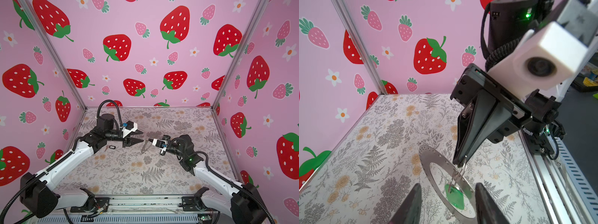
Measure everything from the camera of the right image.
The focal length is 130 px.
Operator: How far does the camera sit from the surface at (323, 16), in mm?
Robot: 509 mm
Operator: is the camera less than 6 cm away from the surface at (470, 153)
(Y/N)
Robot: N
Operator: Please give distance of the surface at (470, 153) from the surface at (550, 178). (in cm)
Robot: 38.2 cm
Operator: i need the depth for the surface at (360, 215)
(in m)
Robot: 0.325 m
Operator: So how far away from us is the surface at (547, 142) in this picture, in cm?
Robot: 42.1 cm
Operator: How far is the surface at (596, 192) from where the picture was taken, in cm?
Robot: 31.5 cm
